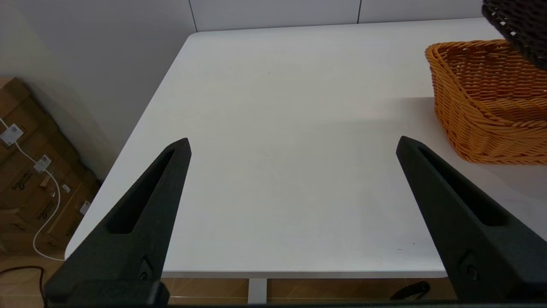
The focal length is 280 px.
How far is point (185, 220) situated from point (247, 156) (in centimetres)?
12.0

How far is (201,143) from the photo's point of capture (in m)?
0.41

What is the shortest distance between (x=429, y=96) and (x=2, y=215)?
4.091 feet

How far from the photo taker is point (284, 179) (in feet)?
1.16

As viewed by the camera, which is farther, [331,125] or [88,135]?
[88,135]

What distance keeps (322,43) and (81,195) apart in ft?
3.81

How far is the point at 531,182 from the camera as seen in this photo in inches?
13.14

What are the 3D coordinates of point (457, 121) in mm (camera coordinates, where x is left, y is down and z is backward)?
(-224, -45, -341)

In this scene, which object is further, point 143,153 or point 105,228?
point 143,153

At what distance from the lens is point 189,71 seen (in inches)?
21.67

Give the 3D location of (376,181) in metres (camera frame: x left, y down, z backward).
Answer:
(-0.124, 0.030, -0.346)

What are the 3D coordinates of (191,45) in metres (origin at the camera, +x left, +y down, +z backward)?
(0.199, -0.261, -0.636)

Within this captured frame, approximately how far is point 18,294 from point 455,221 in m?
1.35

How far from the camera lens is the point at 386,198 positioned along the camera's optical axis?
1.071 ft

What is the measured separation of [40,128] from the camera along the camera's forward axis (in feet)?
3.16

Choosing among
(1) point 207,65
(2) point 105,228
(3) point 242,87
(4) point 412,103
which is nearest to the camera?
(2) point 105,228

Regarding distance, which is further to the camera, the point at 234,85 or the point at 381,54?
the point at 381,54

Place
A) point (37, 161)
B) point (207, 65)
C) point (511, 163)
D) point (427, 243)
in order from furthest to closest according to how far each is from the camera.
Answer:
point (37, 161) → point (207, 65) → point (511, 163) → point (427, 243)

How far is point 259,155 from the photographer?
1.261 ft

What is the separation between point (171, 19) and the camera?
2.244 ft

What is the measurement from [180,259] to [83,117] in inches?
35.84

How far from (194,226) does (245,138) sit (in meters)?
0.15

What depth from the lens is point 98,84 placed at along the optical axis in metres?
0.84
